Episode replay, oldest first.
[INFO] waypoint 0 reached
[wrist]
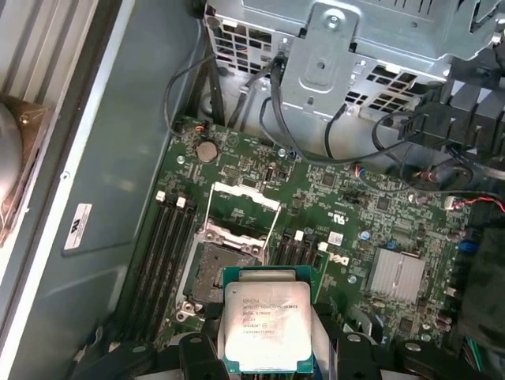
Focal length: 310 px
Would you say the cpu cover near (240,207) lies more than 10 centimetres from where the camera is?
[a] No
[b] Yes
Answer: [b]
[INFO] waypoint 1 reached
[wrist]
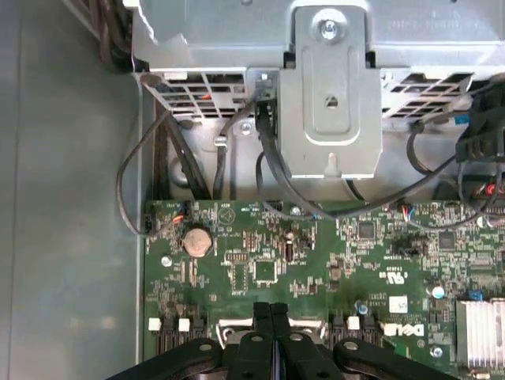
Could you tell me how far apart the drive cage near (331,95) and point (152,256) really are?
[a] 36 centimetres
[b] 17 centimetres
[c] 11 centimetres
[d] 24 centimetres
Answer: [b]
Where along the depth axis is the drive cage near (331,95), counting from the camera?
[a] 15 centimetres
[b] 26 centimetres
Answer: [a]
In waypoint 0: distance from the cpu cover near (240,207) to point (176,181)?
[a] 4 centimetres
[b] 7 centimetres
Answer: [b]
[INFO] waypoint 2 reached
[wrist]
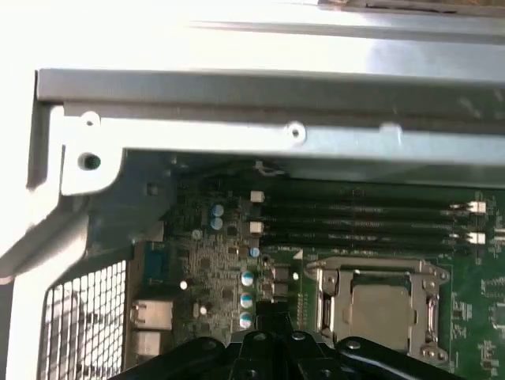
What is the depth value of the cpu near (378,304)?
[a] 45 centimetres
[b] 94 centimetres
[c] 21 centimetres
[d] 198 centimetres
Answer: [c]
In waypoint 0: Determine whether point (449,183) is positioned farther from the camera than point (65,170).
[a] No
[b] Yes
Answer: [b]
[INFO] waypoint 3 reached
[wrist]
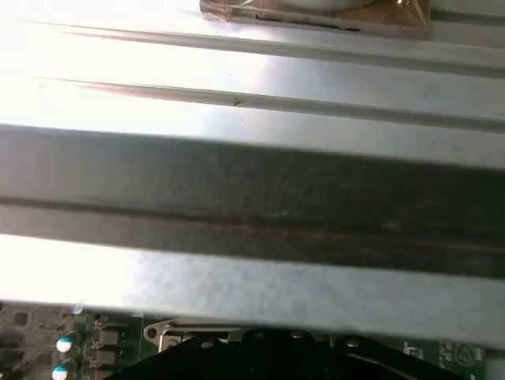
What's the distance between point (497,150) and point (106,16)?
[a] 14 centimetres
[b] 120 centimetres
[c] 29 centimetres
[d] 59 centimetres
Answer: [c]
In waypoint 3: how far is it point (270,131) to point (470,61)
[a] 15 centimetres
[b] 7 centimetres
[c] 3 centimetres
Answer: [a]
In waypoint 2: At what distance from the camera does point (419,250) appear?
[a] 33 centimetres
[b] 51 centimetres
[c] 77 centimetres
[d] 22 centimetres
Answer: [d]
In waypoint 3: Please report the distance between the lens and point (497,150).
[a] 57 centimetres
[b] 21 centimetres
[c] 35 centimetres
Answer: [b]
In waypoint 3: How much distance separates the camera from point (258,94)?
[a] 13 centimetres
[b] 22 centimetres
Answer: [b]
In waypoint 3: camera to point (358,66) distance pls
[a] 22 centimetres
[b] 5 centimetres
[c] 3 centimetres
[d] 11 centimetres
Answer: [a]
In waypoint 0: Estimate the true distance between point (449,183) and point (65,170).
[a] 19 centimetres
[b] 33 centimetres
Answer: [b]
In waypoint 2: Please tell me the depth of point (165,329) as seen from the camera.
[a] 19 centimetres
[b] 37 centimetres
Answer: [a]
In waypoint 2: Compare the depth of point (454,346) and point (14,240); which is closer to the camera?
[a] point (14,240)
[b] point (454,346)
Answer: [a]
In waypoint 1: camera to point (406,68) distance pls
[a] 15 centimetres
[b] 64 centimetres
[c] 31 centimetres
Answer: [a]
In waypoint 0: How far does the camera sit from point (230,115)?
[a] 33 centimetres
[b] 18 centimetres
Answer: [a]
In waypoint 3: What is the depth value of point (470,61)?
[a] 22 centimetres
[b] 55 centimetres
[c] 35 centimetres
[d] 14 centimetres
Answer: [a]
